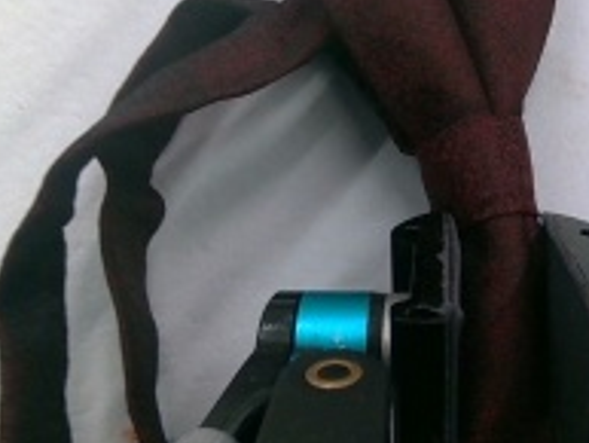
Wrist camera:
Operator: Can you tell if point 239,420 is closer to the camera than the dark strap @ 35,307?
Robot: yes
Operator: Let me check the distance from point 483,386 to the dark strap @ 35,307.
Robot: 0.077 m
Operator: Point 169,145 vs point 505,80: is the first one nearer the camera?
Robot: no
